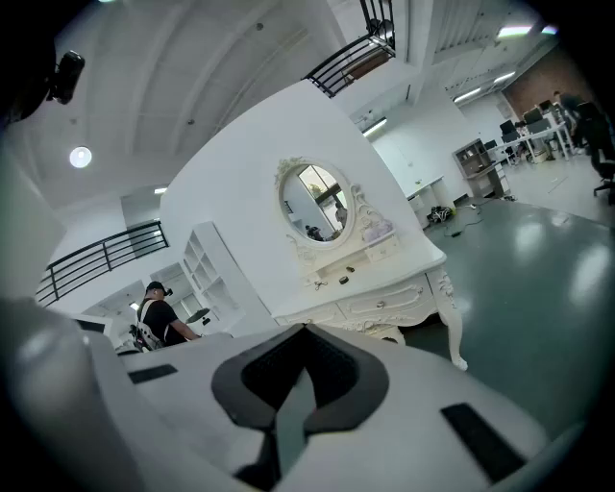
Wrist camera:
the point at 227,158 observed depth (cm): 112
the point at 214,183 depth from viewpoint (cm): 129
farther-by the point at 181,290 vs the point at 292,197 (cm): 157
